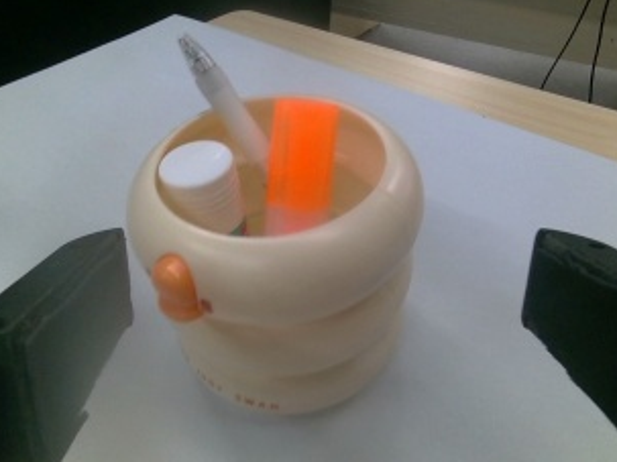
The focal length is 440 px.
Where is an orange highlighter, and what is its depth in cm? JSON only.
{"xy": [306, 119], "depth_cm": 15.9}
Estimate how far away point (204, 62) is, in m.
0.16
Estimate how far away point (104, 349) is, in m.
0.08
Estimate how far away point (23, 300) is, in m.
0.07
